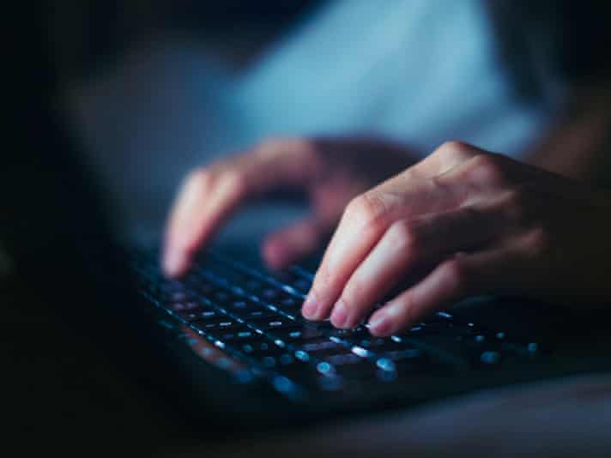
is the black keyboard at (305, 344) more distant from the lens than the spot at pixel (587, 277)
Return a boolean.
False
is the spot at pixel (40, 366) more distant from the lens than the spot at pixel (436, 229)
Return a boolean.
False
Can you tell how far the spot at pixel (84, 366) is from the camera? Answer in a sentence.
It's roughly 13.4 inches from the lens.
